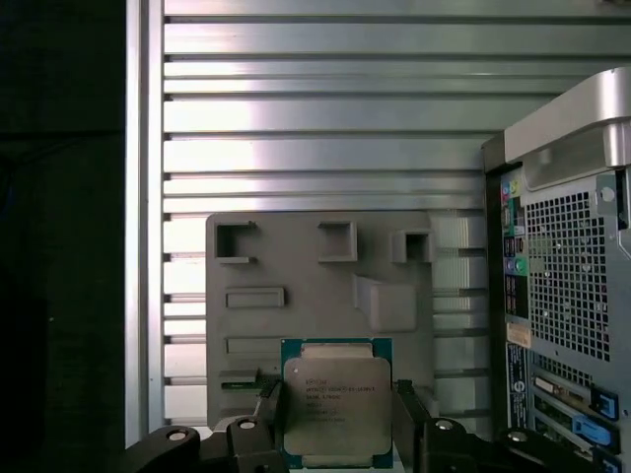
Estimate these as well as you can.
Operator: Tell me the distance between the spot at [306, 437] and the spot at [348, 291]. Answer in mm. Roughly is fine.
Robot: around 230 millimetres
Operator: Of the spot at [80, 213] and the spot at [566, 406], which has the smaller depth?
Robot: the spot at [566, 406]
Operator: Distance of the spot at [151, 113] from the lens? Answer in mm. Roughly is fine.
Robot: around 385 millimetres
